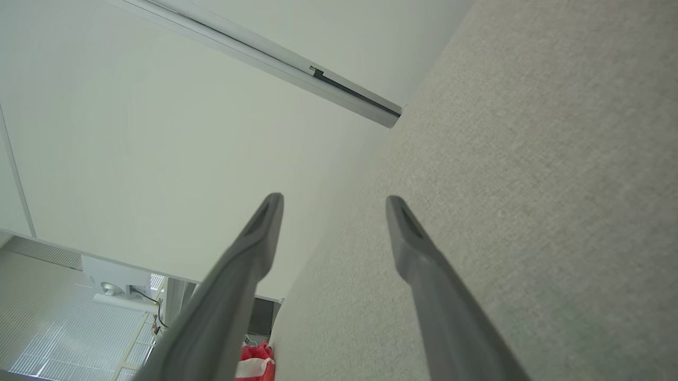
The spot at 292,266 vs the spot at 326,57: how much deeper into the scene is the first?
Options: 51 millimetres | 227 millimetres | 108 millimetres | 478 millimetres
478 millimetres

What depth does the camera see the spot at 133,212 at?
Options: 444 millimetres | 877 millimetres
877 millimetres

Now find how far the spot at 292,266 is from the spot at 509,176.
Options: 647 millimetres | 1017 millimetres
1017 millimetres

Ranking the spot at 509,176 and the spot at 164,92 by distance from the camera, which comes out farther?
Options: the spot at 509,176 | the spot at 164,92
the spot at 164,92

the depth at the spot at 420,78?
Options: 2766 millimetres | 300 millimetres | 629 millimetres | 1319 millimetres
629 millimetres

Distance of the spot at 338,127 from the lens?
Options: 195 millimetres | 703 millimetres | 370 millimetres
703 millimetres

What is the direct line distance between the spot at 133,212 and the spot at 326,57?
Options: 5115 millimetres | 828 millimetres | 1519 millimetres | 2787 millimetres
828 millimetres

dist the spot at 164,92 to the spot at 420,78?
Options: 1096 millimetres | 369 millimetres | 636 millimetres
636 millimetres

